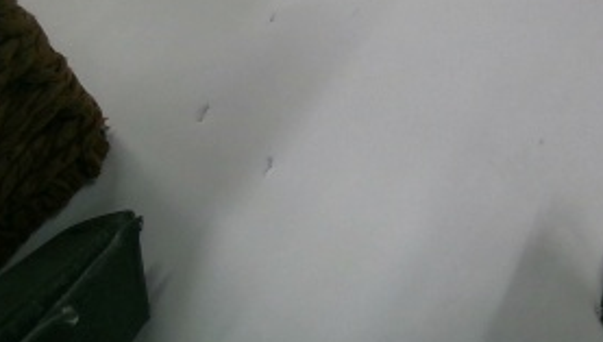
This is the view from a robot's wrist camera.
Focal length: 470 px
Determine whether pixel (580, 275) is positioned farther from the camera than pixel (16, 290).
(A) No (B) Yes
B

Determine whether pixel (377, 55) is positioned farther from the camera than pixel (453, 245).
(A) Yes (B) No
A

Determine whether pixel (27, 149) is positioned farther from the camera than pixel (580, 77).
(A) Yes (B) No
B

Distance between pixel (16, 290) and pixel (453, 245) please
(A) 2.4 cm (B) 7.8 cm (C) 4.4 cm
B

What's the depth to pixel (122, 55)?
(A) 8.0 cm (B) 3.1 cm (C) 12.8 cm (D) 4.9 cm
C

